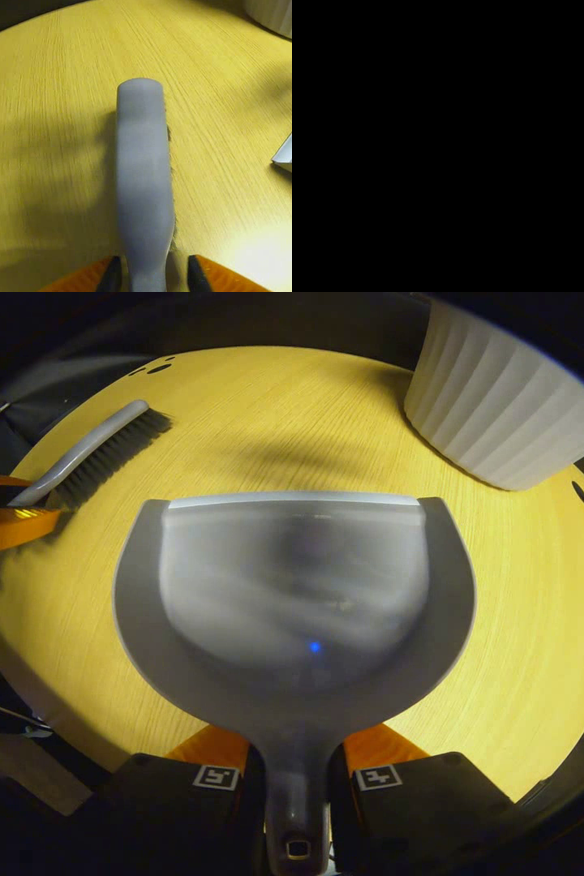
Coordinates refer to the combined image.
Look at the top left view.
Input: Tell me the distance from the viewpoint to the surface at 45,278.
Output: 151 millimetres.
Input: How far away does the surface at 176,105 sit from the point where this was shot?
Output: 221 millimetres.
Input: Now determine: the yellow table at pixel 18,168 or the surface at 52,104, which is farther from the camera?
Output: The surface at 52,104.
